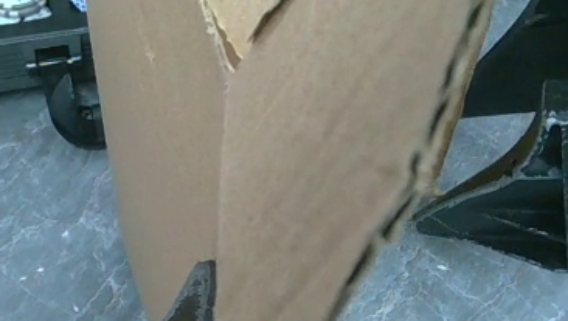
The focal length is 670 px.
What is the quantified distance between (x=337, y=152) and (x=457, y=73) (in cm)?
1.5

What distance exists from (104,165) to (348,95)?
1.230ft

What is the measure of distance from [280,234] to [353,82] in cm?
1.8

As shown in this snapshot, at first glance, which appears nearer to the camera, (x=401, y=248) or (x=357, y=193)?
(x=357, y=193)

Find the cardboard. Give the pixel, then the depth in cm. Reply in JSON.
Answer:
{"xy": [314, 131], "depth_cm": 7.2}

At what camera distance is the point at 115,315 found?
367 mm

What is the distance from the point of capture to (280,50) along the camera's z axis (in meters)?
0.090

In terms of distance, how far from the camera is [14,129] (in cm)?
42.8

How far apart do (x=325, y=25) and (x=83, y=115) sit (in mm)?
355

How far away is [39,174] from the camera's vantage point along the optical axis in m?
0.411

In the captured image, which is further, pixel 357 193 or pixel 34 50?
pixel 34 50

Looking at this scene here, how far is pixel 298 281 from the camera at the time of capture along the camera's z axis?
0.218 feet

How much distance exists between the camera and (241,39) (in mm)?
109

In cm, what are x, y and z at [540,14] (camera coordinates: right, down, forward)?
(12.9, -7.3, 35.3)

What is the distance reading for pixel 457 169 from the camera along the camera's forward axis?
0.455 meters

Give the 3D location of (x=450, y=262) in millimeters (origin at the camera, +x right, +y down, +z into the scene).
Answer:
(101, 63, 415)

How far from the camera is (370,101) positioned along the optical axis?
2.46 inches
